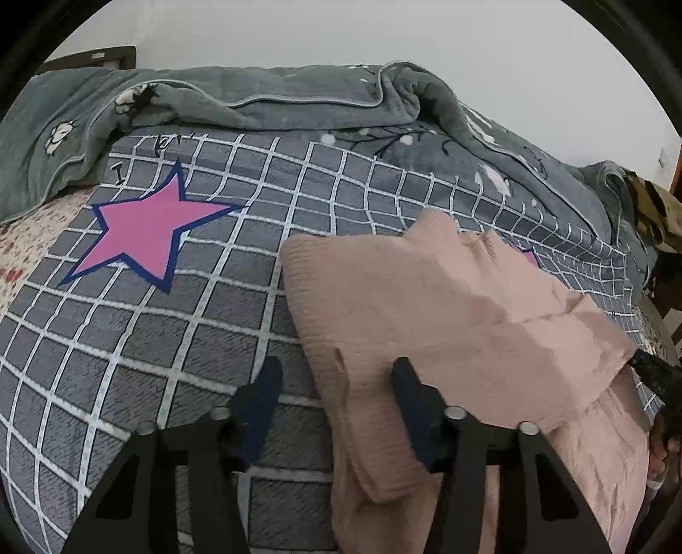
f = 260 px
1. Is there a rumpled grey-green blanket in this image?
yep
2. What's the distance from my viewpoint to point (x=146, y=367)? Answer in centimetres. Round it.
11 cm
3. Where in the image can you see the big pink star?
(x=149, y=225)
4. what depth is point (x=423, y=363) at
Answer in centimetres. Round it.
13 cm
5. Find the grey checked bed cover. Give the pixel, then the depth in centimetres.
(x=149, y=341), 12 cm
